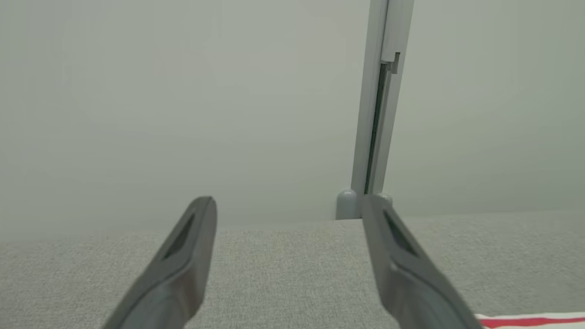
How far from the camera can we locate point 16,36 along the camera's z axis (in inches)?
21.84

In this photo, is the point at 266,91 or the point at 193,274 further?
the point at 266,91

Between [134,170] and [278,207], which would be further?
[278,207]

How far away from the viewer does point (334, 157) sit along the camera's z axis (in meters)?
0.702

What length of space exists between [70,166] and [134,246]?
1.249 ft

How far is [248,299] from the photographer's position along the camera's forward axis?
11.08 inches

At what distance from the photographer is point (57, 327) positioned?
0.838 feet

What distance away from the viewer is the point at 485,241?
36.5 centimetres

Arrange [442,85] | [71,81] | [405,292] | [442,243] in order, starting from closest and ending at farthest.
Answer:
1. [405,292]
2. [442,243]
3. [71,81]
4. [442,85]

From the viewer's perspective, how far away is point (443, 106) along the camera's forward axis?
0.661m

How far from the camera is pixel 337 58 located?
624 millimetres

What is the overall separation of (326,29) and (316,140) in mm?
191

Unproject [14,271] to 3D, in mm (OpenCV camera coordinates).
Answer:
(-249, 96, 322)

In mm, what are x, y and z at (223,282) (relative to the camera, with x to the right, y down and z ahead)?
(-58, 98, 302)

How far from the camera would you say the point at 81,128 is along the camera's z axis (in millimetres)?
624

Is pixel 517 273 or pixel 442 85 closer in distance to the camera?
pixel 517 273

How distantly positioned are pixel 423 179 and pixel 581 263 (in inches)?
15.85

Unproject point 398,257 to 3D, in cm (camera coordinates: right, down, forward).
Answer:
(2.3, 2.1, 8.0)

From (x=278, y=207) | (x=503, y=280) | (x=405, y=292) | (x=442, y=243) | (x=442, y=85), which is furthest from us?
(x=278, y=207)

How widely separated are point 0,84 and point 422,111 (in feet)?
2.294

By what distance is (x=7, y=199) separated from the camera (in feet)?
2.170

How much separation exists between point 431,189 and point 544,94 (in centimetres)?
26.7

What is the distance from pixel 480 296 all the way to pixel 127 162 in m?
0.589
